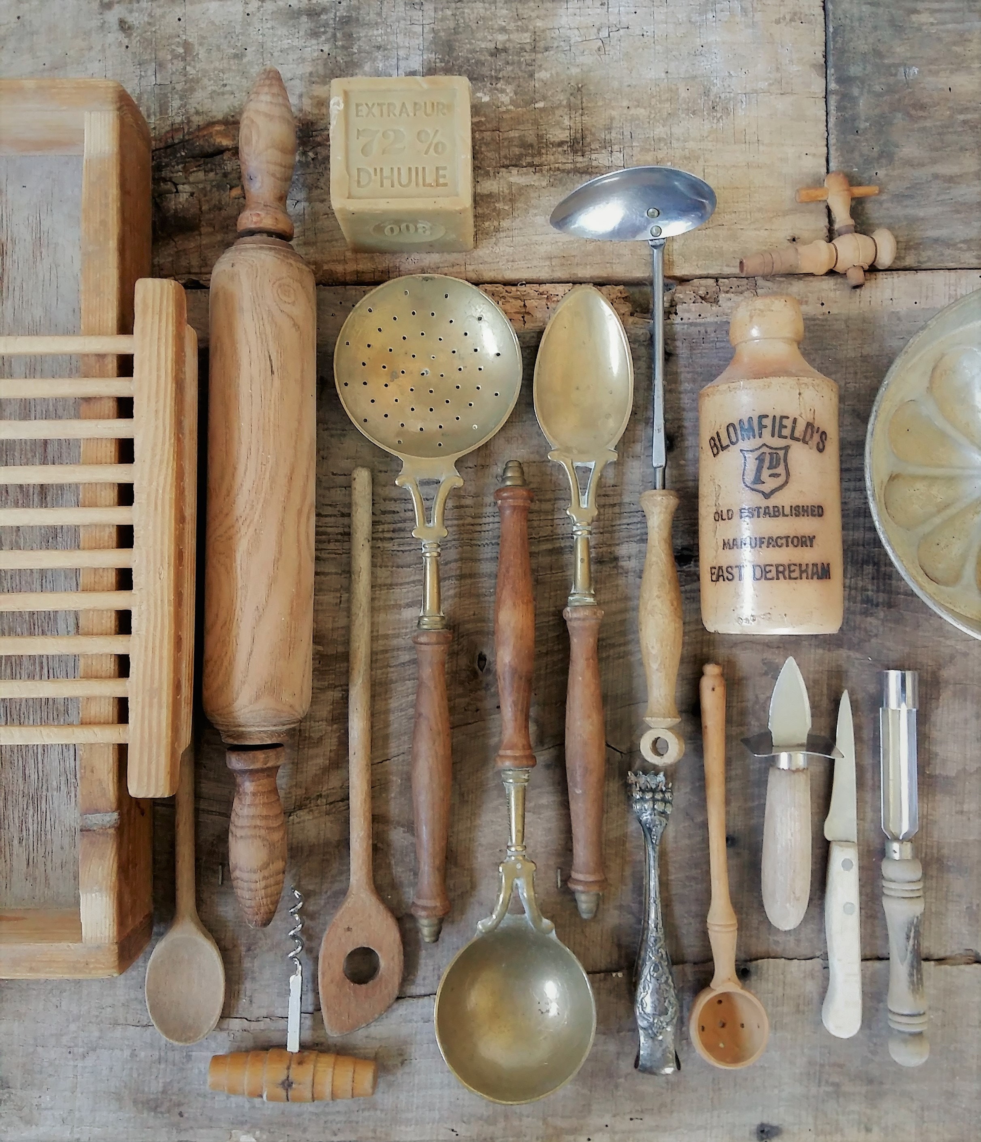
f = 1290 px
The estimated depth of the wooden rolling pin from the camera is 633 millimeters.
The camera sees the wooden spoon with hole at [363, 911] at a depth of 662 millimeters.
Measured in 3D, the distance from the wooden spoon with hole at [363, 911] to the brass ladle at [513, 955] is 80 millimeters.
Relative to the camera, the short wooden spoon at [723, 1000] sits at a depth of 671 millimeters.
